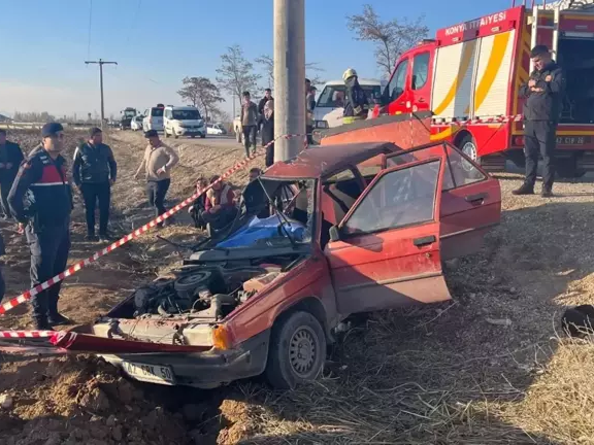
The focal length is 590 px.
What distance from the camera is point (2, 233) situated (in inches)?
444

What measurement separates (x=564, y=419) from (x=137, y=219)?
10.6 meters

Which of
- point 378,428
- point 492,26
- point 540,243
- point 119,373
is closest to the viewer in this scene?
point 378,428

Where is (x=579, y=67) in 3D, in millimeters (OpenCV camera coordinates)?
(4679, -2575, 9677)

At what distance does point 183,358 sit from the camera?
13.1 feet

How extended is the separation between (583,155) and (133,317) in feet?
25.7

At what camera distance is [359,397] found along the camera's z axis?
14.5 ft

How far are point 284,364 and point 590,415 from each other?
2046mm

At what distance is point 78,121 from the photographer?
7382cm

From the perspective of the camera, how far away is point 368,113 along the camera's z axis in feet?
38.8

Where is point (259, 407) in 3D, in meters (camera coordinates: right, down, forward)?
(-0.27, 1.33, 4.24)

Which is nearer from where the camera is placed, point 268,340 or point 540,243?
point 268,340

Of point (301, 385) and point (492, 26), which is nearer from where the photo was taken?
point (301, 385)

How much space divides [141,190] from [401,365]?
13974 millimetres

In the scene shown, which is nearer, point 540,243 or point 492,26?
point 540,243

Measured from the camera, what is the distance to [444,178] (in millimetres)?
5474

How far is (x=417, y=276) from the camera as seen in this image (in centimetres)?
458

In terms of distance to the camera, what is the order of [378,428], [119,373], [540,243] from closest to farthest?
1. [378,428]
2. [119,373]
3. [540,243]

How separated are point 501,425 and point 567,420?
0.40m

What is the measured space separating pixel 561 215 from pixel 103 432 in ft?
17.7

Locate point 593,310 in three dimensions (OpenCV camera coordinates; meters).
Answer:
(2.50, 0.74, 4.91)

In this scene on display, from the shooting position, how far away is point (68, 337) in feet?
11.1

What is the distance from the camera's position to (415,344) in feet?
16.9
